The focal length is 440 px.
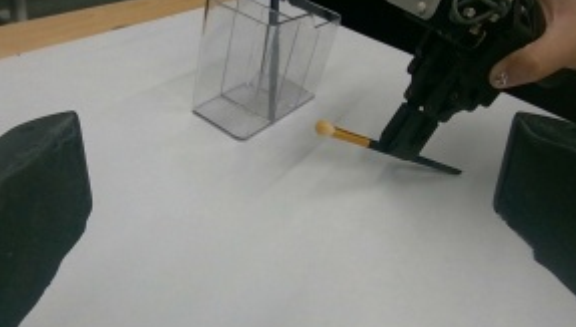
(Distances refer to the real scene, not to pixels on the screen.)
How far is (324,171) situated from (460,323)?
0.143 meters

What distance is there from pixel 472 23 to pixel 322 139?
0.519ft

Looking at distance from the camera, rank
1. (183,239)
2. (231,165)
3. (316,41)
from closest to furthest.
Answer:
(183,239), (231,165), (316,41)

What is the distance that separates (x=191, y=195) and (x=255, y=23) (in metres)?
0.127

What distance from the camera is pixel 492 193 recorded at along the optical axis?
387 mm

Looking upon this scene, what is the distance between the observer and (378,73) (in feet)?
1.759

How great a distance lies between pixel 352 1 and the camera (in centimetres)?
103.5

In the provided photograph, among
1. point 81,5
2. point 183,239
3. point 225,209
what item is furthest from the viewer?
point 81,5

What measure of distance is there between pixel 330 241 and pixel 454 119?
10.50 inches

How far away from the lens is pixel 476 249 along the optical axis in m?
0.324

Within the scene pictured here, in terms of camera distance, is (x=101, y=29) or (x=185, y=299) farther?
(x=101, y=29)

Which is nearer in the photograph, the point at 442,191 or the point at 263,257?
the point at 263,257

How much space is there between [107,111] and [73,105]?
27mm

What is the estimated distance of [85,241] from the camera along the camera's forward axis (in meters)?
0.245

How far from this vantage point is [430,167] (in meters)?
0.392

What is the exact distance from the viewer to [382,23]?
1.004m

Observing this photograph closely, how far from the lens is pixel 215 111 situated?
0.359 metres

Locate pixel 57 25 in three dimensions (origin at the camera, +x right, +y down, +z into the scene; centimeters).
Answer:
(-26.4, -15.8, 47.5)

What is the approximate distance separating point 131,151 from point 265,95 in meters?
0.113

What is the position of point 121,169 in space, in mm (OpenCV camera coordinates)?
(-117, 4, 298)

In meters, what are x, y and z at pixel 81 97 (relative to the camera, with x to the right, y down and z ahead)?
(-0.173, -0.055, 0.352)

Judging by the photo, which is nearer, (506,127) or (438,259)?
(438,259)

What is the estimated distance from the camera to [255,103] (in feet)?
1.116
